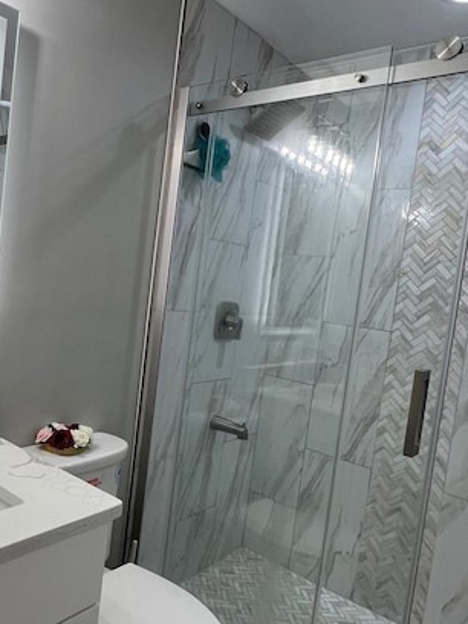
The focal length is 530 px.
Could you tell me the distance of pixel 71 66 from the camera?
59.1 inches

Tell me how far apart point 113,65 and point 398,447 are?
1.72m

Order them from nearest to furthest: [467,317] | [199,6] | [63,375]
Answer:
[63,375]
[199,6]
[467,317]

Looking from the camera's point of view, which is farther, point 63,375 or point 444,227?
point 444,227

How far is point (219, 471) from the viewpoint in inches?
85.0

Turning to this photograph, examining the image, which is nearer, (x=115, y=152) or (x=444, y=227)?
(x=115, y=152)

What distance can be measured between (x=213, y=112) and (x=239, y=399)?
1.08m

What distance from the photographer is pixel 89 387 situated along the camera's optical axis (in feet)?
5.60

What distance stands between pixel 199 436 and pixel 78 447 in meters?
0.71

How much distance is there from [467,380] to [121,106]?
5.44 feet

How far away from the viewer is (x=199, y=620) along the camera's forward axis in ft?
4.60

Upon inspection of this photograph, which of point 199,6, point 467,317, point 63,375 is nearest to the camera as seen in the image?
point 63,375

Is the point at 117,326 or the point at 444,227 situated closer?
the point at 117,326

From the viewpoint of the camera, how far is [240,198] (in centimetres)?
208

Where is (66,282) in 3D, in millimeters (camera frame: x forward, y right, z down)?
(1570, -522, -91)

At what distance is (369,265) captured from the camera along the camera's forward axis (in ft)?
7.10

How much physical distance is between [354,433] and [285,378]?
1.35ft

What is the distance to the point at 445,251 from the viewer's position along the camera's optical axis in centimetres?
223

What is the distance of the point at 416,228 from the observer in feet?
7.51

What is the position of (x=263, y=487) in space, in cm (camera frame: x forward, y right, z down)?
(208, 9, 67)

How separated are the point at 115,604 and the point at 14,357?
0.72 metres

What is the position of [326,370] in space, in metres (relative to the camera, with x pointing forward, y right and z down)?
(1.90, 0.29, 0.20)

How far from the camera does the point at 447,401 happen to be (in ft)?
7.46
